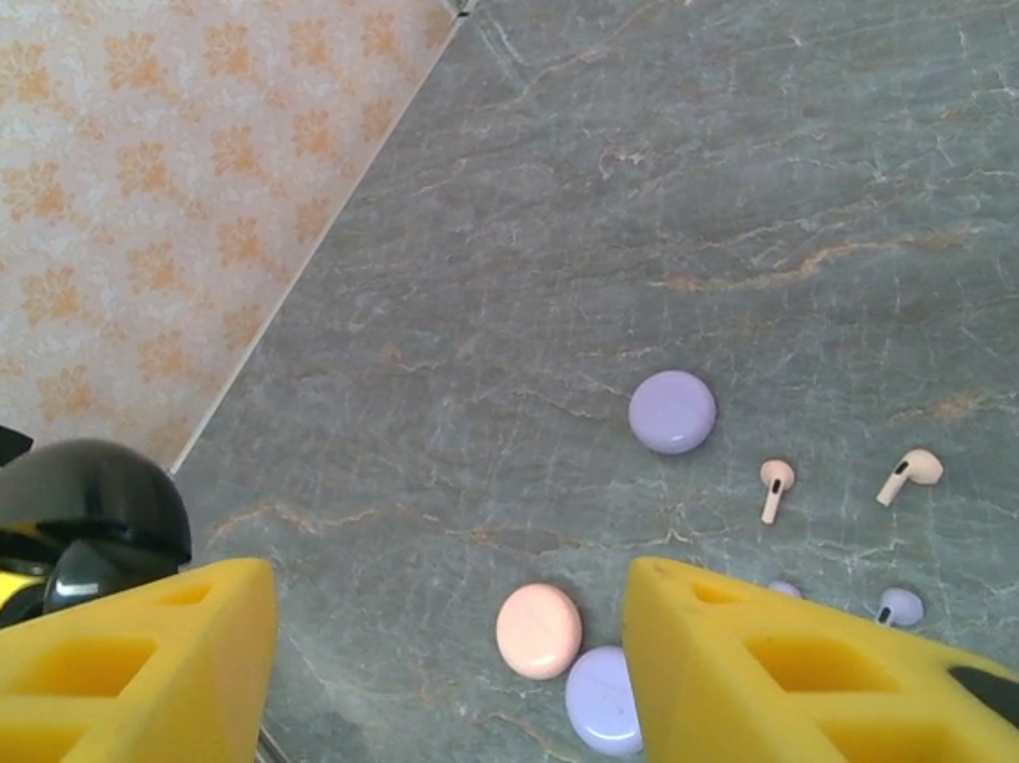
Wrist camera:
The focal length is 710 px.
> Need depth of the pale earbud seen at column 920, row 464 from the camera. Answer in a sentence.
The pale earbud seen at column 920, row 464 lies at roughly 13.0 inches from the camera.
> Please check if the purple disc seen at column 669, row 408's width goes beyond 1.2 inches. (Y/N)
Y.
